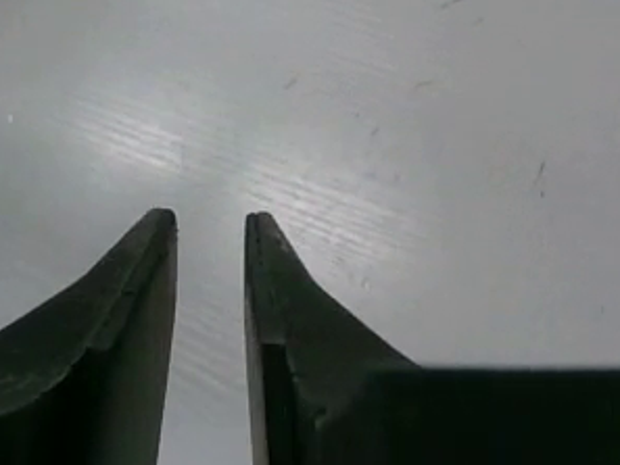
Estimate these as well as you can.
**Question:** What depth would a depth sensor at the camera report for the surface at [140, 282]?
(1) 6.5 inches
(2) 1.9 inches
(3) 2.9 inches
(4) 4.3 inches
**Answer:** 4

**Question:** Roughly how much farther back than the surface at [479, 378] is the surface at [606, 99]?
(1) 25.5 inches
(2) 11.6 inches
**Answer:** 2

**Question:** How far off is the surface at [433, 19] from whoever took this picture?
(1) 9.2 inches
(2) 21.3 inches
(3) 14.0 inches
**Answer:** 3

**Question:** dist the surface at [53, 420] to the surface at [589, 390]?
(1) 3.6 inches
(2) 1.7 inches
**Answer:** 2

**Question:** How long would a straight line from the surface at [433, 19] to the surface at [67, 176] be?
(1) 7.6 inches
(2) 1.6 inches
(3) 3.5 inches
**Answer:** 1

